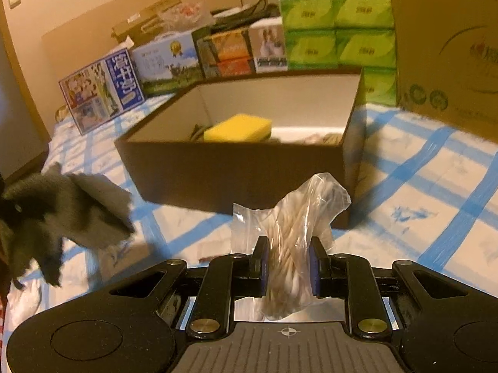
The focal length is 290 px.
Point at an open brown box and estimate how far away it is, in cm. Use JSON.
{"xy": [243, 162], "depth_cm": 31.1}
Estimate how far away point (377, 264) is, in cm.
28.1
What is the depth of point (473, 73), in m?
0.371
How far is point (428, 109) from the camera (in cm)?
49.4
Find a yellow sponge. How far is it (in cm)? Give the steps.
Pixel: (239, 128)
Endpoints: (210, 128), (272, 128)
Span in the image = 272 - 210 = 62 px
Physical span ≈ 10.7 cm
Depth = focal length * physical span / span in the image = 290 * 10.7 / 62 = 50.0 cm
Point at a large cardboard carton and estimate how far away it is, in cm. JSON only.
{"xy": [496, 39], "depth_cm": 30.5}
